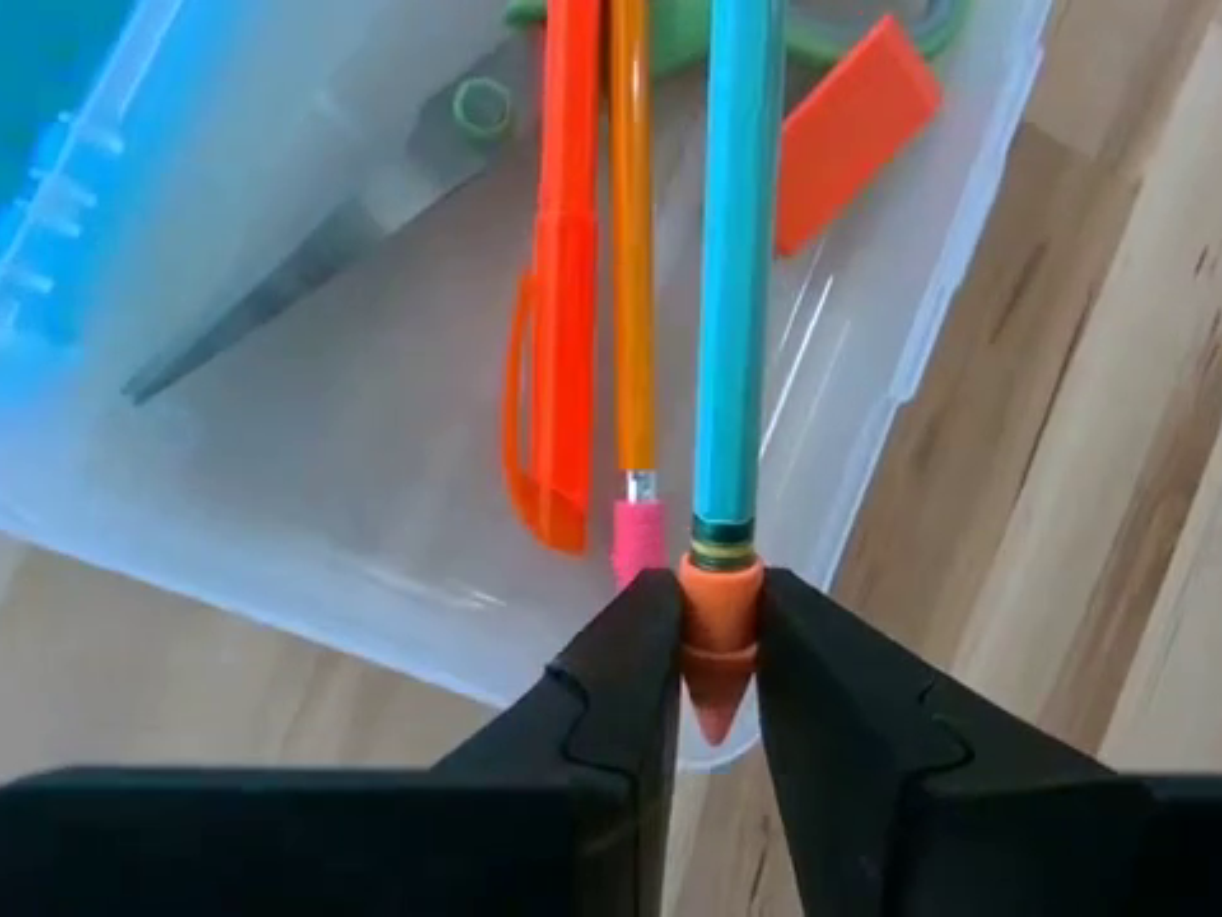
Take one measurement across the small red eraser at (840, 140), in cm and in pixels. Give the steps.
Real span ≈ 2.2 cm
Endpoints: (801, 102), (878, 176)
Span in the image = sqrt((878 - 801)^2 + (176 - 102)^2) = 107 px
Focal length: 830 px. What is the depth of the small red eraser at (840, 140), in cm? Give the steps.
Depth = focal length * real span / span in the image = 830 * 2.2 / 107 = 17.1 cm
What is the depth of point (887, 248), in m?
0.180
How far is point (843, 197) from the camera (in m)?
0.167
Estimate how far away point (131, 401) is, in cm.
15.1
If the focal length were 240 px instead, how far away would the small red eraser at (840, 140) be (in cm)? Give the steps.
Depth = focal length * real span / span in the image = 240 * 2.2 / 107 = 4.9 cm
